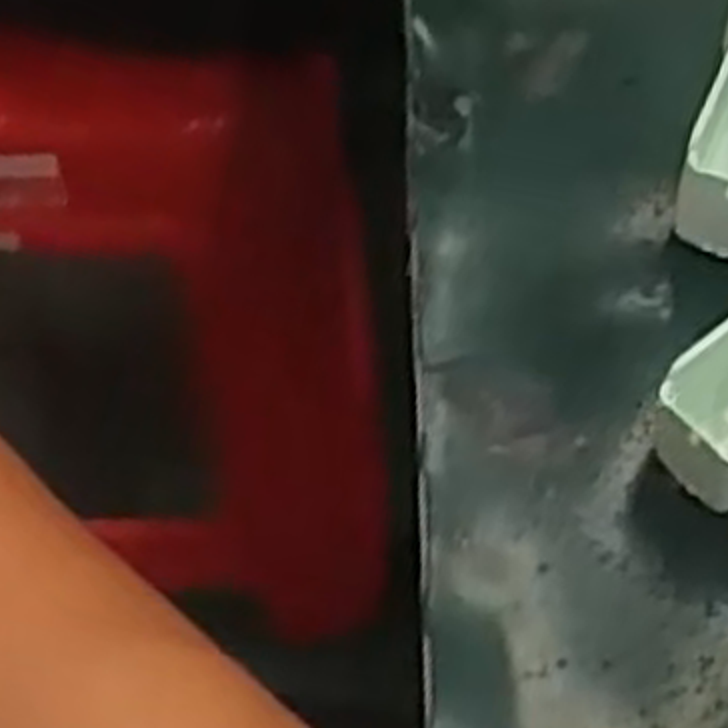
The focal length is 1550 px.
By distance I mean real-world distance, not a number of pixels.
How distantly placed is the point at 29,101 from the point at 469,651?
1.587 feet

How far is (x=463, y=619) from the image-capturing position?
1.093ft

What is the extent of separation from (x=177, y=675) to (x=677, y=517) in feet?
0.443

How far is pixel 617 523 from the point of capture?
344 mm

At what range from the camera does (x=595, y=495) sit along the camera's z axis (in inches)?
13.58

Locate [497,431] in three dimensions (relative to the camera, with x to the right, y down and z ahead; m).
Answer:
(0.030, 0.015, 0.352)

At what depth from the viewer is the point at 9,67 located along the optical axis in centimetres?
74.4

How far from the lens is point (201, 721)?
10.00 inches

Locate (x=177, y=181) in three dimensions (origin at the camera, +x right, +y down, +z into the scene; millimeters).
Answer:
(-89, -87, 774)

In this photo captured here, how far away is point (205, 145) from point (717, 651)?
0.495 metres

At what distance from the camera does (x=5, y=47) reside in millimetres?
746

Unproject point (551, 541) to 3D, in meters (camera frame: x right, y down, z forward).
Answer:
(0.041, 0.039, 0.338)

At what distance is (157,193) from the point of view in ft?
2.547

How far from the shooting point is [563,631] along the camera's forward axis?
0.328 metres

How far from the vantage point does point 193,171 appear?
77.2 centimetres
